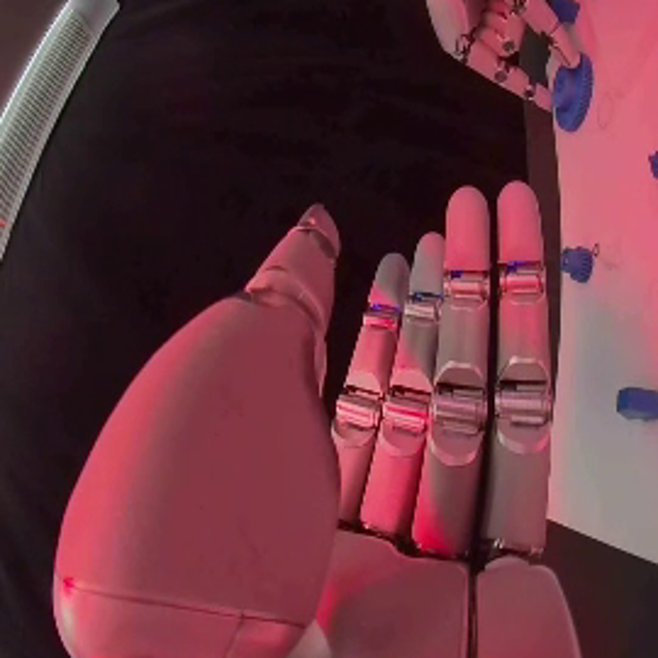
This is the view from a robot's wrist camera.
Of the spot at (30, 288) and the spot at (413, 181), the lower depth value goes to the spot at (413, 181).
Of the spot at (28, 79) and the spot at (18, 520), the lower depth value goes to the spot at (18, 520).
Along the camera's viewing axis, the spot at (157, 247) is 702 mm out.
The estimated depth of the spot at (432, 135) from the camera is 650 mm.
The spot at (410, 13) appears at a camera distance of 729 mm.
